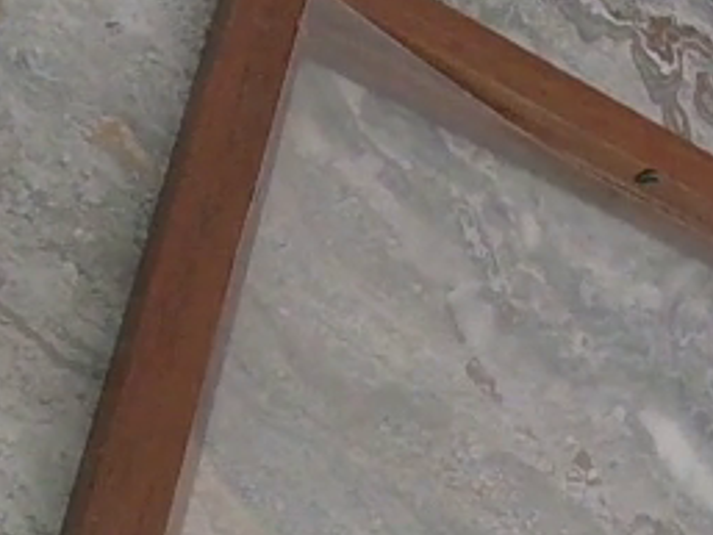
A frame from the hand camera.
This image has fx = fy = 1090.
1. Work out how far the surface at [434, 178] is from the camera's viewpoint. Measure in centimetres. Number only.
27.1
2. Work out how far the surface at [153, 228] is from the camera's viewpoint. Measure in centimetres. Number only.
22.3
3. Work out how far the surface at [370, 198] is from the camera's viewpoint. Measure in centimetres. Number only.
25.9
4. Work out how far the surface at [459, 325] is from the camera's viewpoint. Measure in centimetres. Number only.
25.8
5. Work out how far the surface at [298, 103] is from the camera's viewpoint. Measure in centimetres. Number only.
25.8
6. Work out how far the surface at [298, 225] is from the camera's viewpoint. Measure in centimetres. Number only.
24.5
